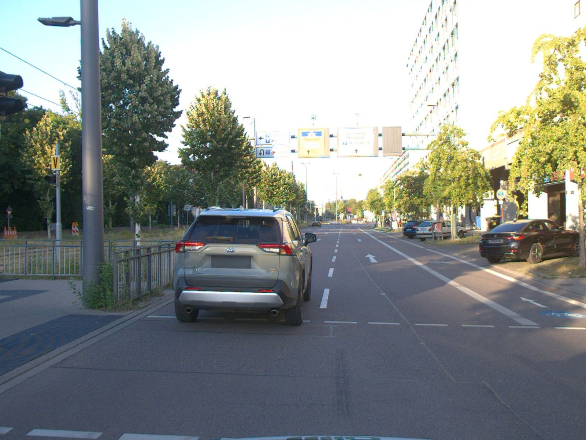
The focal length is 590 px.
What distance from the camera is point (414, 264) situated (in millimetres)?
21704

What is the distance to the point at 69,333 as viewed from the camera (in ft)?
27.0

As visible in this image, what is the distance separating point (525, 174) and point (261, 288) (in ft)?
34.8

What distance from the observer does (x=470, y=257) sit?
82.2 feet

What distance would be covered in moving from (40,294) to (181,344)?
20.8 ft

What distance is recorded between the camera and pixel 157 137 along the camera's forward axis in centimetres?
1695

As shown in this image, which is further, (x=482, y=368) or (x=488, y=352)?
(x=488, y=352)

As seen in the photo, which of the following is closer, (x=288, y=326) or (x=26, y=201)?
(x=288, y=326)

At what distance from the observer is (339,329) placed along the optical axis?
8.72 m

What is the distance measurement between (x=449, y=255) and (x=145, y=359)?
22863mm

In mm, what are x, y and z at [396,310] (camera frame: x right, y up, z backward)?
(1902, -1582, -10869)

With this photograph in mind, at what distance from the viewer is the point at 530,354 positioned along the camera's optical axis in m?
7.24

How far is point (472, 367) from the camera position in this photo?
260 inches

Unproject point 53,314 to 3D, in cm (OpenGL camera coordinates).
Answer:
(-400, -150, -997)

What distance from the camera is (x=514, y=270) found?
67.4 feet

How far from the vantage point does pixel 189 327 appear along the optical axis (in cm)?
797

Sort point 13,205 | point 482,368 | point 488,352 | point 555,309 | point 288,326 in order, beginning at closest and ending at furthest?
point 482,368, point 488,352, point 288,326, point 555,309, point 13,205

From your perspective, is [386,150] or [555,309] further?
[386,150]

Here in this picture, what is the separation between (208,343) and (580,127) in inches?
512

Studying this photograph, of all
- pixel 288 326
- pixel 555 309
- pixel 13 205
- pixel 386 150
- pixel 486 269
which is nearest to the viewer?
pixel 288 326

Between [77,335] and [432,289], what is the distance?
8797 mm

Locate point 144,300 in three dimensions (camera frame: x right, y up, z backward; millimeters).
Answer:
(-2737, -1418, -10964)

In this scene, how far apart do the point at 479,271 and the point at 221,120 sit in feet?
45.0
